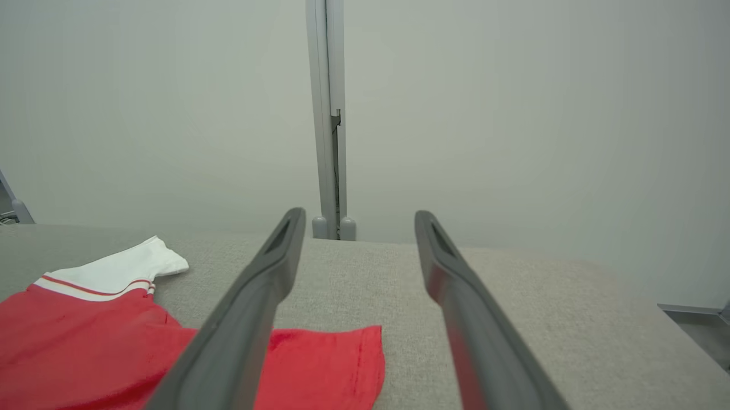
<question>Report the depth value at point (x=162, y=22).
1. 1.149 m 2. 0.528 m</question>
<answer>2. 0.528 m</answer>
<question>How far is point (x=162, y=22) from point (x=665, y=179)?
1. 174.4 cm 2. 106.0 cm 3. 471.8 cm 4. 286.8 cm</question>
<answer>2. 106.0 cm</answer>
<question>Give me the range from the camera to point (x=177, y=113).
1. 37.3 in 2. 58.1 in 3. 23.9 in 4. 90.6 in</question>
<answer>3. 23.9 in</answer>
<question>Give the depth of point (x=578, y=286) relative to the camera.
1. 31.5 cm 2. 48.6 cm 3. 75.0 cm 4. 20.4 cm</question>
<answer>1. 31.5 cm</answer>
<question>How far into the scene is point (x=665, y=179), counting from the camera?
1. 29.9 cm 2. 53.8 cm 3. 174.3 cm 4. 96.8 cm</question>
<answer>2. 53.8 cm</answer>
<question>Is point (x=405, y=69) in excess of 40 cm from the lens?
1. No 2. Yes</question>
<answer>2. Yes</answer>
